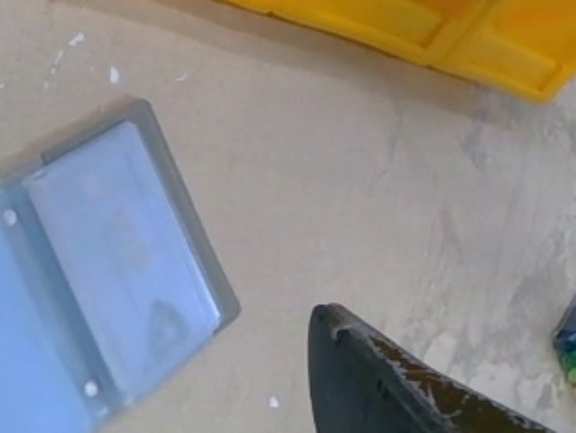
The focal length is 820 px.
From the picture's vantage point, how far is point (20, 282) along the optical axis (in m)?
0.280

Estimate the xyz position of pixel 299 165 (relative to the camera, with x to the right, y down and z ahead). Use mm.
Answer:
(4, -25, 409)

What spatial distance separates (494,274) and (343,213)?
0.143 metres

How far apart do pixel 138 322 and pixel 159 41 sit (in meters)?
0.122

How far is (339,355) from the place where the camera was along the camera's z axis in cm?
12.9

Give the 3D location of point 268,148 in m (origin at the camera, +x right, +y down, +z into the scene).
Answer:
(-0.011, -0.033, 0.395)

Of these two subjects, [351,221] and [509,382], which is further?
[509,382]

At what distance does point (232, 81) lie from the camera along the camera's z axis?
382 mm

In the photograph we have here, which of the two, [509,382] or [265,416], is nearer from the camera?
[265,416]

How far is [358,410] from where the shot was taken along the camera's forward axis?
0.389ft

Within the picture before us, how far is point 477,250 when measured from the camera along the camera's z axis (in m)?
0.520

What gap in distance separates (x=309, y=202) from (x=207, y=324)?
0.097 metres

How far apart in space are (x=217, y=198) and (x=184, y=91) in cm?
5.0

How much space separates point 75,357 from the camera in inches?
11.65

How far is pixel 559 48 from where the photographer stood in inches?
20.07

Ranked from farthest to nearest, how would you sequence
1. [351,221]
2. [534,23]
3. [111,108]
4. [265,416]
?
[534,23]
[351,221]
[265,416]
[111,108]

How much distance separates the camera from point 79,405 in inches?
11.61

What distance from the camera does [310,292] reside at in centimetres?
40.7

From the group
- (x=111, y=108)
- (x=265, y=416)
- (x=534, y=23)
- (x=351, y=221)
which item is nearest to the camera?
(x=111, y=108)

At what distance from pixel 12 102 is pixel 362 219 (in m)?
0.207

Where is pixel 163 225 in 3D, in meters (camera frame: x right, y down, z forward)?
(-0.051, 0.003, 0.328)

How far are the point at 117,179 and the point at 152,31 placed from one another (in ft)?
0.245
